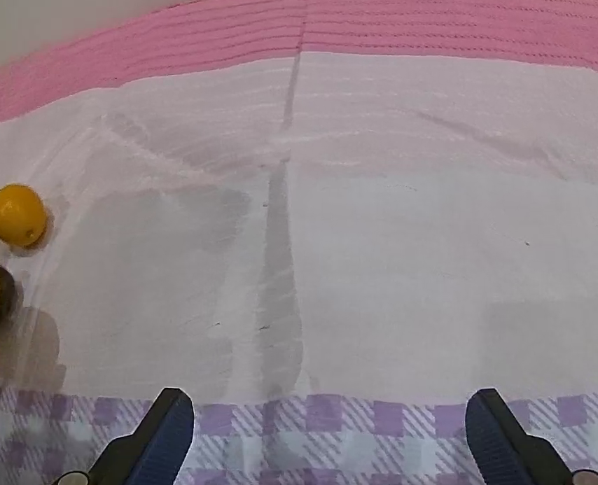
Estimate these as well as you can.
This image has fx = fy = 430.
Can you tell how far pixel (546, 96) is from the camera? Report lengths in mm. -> 241 mm.
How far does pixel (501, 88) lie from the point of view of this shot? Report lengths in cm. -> 24.8 cm.
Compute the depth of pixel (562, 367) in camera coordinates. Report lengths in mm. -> 143 mm.
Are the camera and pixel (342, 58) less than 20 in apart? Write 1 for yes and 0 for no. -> 1
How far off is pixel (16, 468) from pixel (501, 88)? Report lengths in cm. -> 34.7 cm.
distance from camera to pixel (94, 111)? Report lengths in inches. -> 11.6 in.
